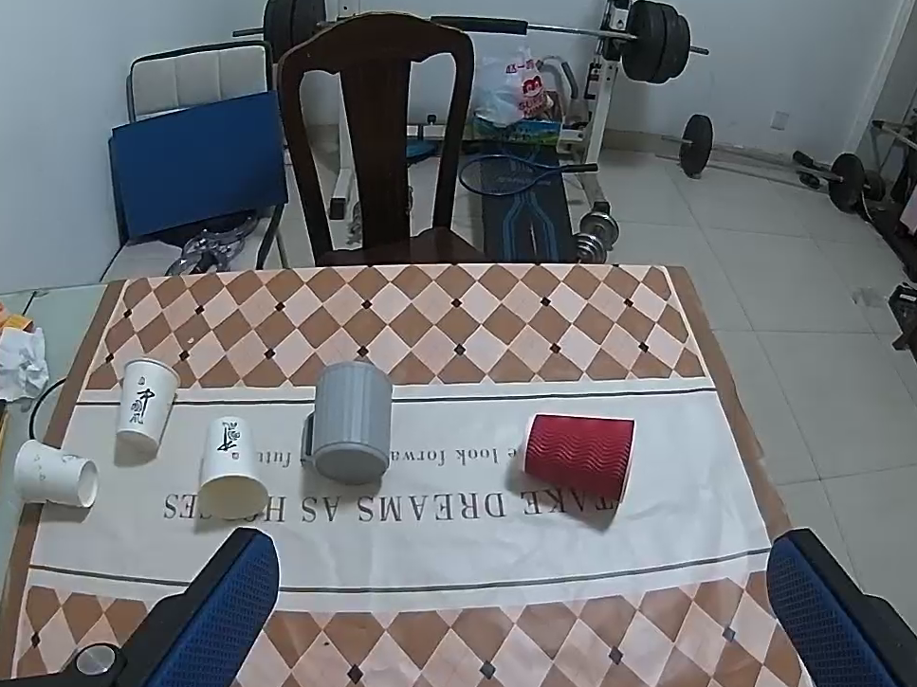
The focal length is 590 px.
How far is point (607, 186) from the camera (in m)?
2.451
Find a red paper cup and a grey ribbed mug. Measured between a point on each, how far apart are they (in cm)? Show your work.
Red paper cup: pixel (583, 450), depth ≈ 58.0 cm
Grey ribbed mug: pixel (351, 422), depth ≈ 55.9 cm
Gap across the image ≈ 23.2 cm
Depth gap = 58.0 - 55.9 = 2.1 cm
Total distance = √(gap across the image² + depth gap²) = √(23.2² + 2.1²) = 23.3 cm
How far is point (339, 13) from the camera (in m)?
1.779
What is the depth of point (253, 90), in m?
1.252
